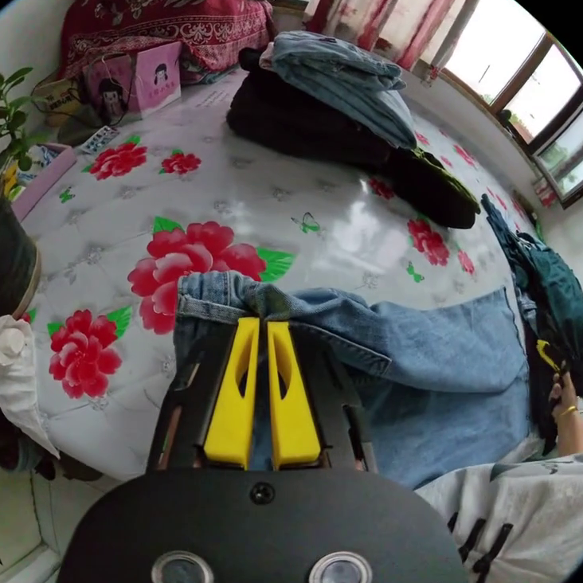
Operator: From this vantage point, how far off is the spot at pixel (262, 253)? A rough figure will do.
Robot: 36 centimeters
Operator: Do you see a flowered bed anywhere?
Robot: yes
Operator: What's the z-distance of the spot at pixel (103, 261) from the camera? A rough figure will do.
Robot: 28 centimeters
